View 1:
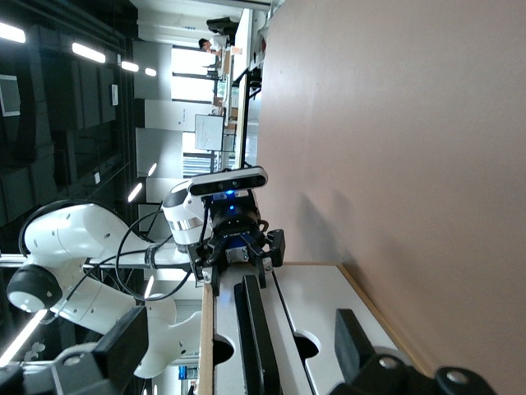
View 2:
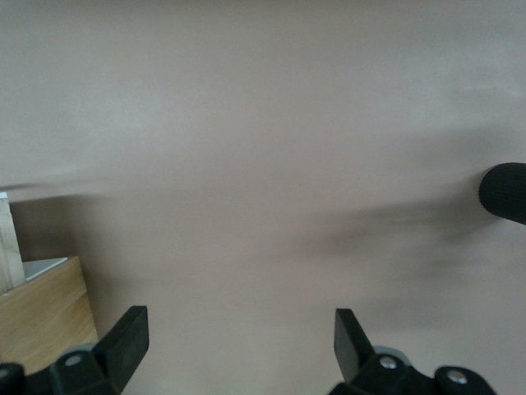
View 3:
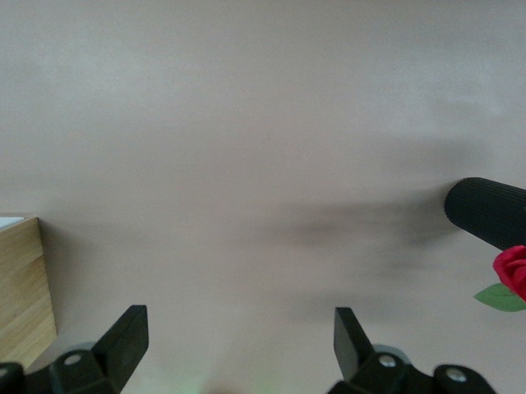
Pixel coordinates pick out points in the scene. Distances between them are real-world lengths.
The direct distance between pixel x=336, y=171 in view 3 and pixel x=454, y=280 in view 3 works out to 32.1 cm.
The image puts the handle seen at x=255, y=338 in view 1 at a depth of 26.5 cm.
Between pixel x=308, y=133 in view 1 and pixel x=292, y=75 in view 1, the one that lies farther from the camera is pixel x=292, y=75 in view 1.
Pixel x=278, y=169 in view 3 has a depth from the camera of 56.1 cm.
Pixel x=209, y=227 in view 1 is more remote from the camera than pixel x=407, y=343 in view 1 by 19.2 cm.
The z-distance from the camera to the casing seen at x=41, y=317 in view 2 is 50.8 cm.
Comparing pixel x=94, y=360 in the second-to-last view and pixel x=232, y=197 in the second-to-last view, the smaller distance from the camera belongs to pixel x=94, y=360 in the second-to-last view.
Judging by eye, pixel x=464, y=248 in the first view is 25.5 cm from the camera.
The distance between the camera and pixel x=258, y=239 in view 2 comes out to 58.7 cm.
